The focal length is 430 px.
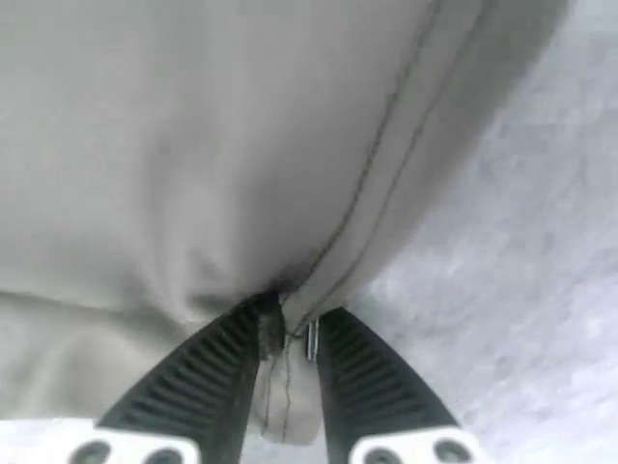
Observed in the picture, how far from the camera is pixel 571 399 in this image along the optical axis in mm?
157

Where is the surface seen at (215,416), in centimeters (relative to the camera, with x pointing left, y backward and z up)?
(2.0, -8.6, -3.6)

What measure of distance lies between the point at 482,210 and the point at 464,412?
0.275 ft

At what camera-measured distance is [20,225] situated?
12.8 cm

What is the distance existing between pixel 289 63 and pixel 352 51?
1.5cm

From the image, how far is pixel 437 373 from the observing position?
0.154 metres

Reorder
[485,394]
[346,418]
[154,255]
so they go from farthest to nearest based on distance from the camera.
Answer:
[485,394] > [154,255] > [346,418]

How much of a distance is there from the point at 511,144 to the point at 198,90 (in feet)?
0.265

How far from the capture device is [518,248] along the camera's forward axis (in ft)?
0.420

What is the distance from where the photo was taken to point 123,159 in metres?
0.119

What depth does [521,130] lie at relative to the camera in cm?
11.1

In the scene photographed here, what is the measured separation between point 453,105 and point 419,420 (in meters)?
0.070

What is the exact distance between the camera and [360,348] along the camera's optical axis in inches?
4.11

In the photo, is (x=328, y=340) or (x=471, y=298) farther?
(x=471, y=298)

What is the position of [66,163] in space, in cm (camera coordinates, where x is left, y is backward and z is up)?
(6.9, -12.0, 1.9)

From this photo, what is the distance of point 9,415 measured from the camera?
160 mm

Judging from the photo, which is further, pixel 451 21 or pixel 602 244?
pixel 602 244

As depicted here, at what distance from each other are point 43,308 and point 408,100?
5.16 inches

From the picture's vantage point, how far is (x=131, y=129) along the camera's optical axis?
4.54 inches

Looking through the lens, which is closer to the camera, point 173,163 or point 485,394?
point 173,163

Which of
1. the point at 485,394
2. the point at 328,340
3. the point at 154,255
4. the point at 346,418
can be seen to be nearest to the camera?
the point at 346,418

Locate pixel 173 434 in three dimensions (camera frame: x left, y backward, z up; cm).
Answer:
(2.6, -8.0, -3.7)

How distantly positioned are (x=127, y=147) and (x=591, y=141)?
0.121 meters
